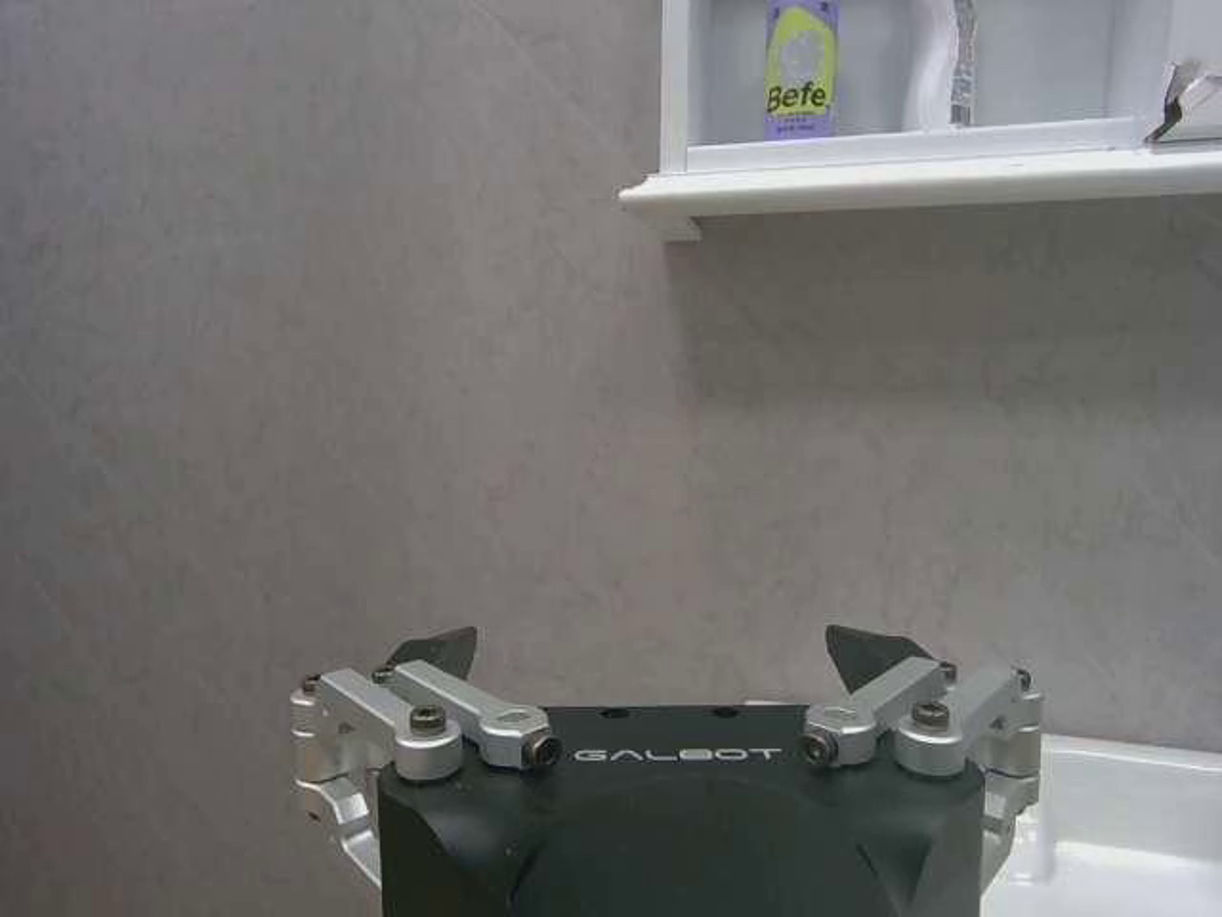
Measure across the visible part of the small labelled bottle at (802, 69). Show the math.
Physical size ≈ 4.5 cm
Edge pixels: (766, 69), (837, 69)
Apparent size = 837 - 766 = 71 px
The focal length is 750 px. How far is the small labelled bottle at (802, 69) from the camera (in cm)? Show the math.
Depth = focal length × physical size / apparent size = 750 × 4.5 / 71 = 47.5 cm
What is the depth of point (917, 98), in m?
0.496
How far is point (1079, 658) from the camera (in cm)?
53.8
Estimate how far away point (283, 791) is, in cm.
77.1
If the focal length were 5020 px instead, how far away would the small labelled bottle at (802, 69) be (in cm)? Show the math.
Depth = focal length × physical size / apparent size = 5020 × 4.5 / 71 = 318.2 cm
